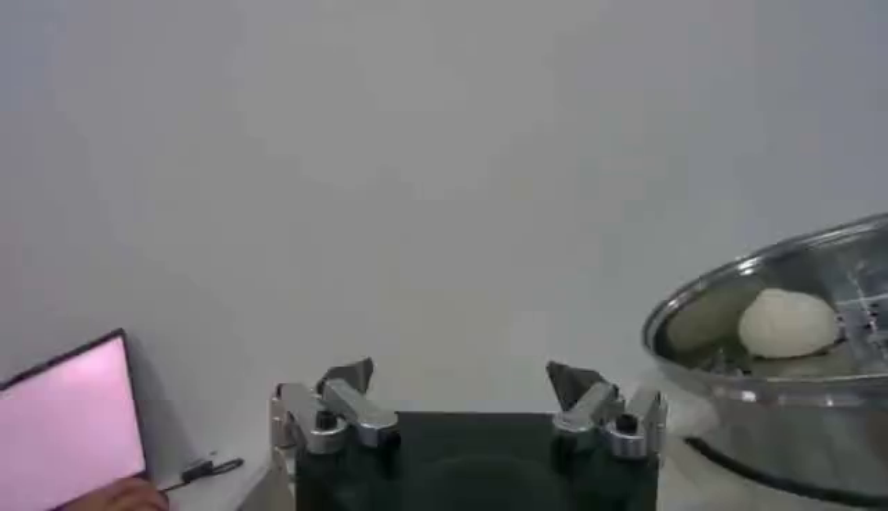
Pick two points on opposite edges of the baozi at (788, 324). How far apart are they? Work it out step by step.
True size ≈ 5.9 cm
Edges: (788, 290), (788, 357)
Size in the image = 357 - 290 = 67 px
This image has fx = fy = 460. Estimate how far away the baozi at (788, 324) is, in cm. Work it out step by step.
Distance from the camera = focal length · true size / size in the image = 460 · 5.9 / 67 = 40.5 cm
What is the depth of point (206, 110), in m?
0.68
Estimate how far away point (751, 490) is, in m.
0.29
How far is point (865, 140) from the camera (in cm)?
56.9
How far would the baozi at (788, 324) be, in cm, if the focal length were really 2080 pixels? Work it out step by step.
Distance from the camera = focal length · true size / size in the image = 2080 · 5.9 / 67 = 183.2 cm
